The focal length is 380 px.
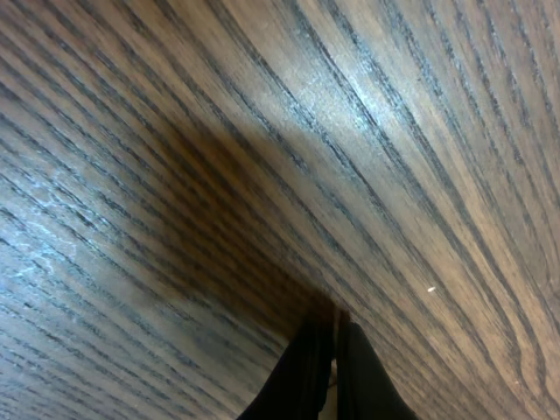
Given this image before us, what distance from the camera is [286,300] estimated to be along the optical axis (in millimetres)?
89

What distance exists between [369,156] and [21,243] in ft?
0.222

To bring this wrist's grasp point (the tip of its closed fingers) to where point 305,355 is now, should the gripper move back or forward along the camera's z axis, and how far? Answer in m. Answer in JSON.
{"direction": "back", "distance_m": 0.021}

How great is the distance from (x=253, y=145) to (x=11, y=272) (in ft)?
0.169

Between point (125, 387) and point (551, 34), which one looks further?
point (125, 387)

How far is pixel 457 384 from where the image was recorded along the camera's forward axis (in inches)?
4.49

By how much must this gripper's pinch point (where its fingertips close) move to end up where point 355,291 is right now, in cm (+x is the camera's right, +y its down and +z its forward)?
(1.0, -1.4, -0.3)

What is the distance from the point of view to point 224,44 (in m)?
0.064

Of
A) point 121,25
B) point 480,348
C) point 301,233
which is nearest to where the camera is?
point 121,25

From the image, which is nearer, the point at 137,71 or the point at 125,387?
the point at 137,71

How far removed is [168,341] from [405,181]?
64 millimetres

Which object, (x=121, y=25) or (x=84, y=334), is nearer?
(x=121, y=25)

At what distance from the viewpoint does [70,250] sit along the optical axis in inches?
3.00

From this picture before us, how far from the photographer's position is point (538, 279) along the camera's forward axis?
0.327ft

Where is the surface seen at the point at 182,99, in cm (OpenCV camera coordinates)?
(-1.7, -1.9, 6.7)

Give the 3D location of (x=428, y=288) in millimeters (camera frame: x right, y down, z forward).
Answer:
(39, 20, 95)

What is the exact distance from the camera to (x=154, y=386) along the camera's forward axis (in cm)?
9.4

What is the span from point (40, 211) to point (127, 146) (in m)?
0.020

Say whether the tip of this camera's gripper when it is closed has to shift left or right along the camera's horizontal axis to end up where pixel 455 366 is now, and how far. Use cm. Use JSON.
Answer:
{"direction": "right", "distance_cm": 4.4}

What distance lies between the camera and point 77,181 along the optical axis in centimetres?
7.1

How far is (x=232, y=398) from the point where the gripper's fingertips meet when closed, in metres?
0.027

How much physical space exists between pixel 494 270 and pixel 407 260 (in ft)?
0.088

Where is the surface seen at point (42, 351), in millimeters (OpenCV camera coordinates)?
(-50, 30, 85)

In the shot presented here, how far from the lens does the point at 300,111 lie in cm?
7.1

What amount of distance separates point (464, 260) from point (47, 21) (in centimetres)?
9.7

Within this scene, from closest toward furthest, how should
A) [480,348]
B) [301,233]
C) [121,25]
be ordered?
[121,25] < [301,233] < [480,348]

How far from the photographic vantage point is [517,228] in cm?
9.1
